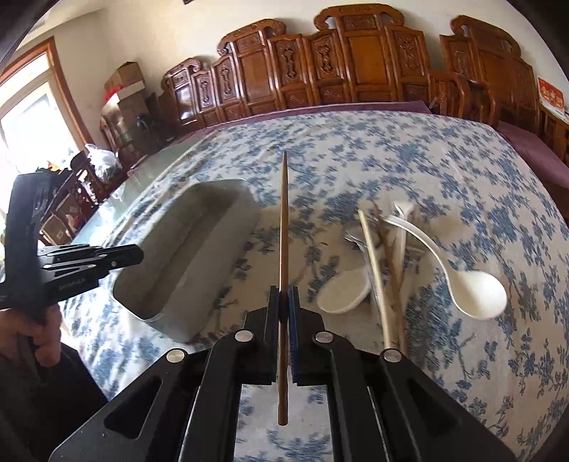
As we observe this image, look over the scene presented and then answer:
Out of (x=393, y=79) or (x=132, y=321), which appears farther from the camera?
(x=393, y=79)

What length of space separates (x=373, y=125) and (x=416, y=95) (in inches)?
31.74

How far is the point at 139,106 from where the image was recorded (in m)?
1.41

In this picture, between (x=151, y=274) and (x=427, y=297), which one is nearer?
(x=427, y=297)

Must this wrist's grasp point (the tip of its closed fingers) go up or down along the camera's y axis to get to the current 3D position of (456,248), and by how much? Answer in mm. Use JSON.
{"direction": "up", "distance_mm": 27}

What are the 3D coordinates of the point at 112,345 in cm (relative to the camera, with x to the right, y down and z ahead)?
(-23.1, 14.4, 20.3)

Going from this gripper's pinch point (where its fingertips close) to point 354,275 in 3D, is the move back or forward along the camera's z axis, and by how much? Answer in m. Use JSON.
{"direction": "forward", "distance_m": 0.065}

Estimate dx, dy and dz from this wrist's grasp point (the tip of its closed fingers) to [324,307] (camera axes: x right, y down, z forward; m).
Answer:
(0.031, 0.016, 0.033)

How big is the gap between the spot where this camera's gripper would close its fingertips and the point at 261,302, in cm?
8.4

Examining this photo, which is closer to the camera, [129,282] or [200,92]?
[129,282]

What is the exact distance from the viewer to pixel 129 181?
2.368 feet

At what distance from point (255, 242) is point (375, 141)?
1.024 ft

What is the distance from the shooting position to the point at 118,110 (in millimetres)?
1248

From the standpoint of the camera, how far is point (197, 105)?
1.40 metres

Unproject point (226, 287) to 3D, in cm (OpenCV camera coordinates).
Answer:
(-6.2, 5.2, 22.9)

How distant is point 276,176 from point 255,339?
1.053 feet

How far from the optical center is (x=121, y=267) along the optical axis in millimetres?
173

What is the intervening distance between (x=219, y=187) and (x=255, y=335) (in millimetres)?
266

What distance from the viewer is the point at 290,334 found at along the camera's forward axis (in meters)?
0.08

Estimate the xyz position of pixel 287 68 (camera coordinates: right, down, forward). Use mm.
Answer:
(25, -1030, 1020)

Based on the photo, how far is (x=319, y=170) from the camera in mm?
345

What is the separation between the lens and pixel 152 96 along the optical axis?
148.9 centimetres

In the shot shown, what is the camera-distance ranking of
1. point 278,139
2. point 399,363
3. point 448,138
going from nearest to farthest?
1. point 399,363
2. point 448,138
3. point 278,139

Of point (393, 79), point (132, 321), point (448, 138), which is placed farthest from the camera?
point (393, 79)

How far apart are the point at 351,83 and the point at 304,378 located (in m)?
1.32

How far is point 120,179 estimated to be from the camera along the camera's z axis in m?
1.42

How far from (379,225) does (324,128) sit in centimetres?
36.8
